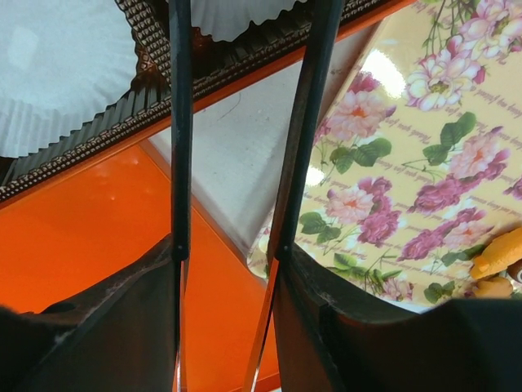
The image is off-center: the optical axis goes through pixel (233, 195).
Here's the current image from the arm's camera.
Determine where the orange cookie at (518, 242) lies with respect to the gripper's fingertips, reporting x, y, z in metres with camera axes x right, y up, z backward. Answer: (0.214, -0.017, -0.110)
